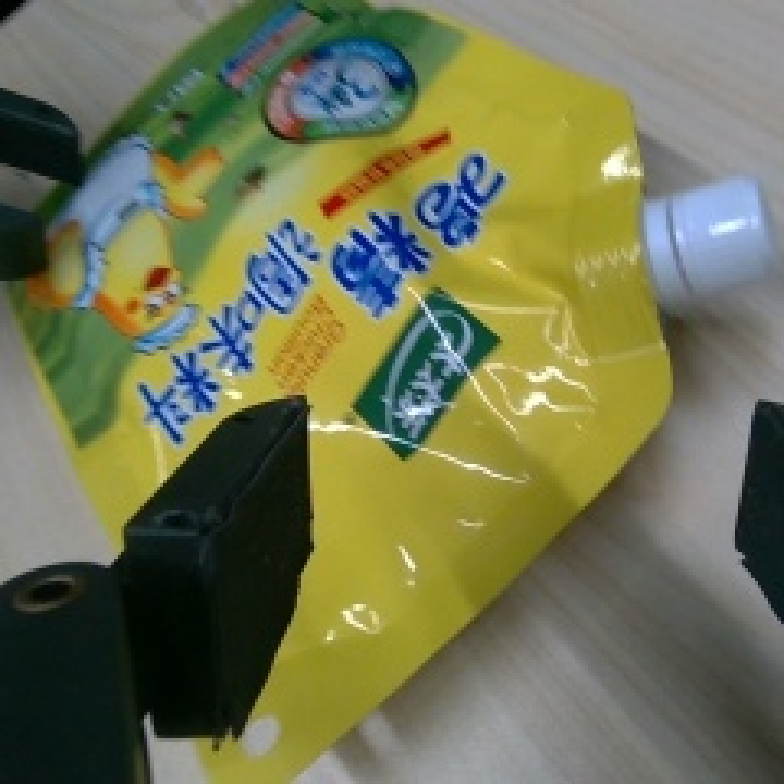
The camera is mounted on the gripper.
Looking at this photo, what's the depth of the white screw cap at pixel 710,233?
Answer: Around 5.3 inches.
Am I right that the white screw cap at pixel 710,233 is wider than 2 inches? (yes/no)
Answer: No.
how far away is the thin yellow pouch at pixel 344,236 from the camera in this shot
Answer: Looks like 6.3 inches.
